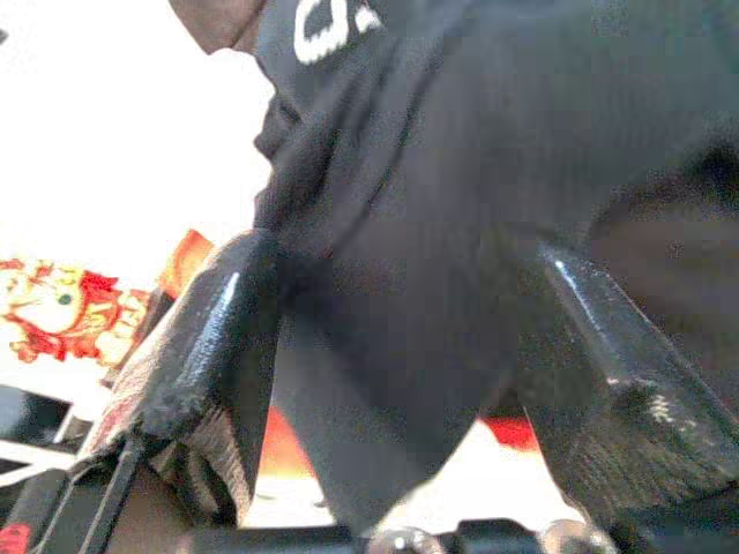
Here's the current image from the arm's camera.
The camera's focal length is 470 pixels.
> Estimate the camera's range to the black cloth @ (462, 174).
103 millimetres
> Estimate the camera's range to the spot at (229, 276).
73 millimetres
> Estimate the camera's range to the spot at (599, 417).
63 millimetres
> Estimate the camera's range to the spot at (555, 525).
54 millimetres
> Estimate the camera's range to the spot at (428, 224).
106 millimetres
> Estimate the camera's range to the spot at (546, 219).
96 millimetres
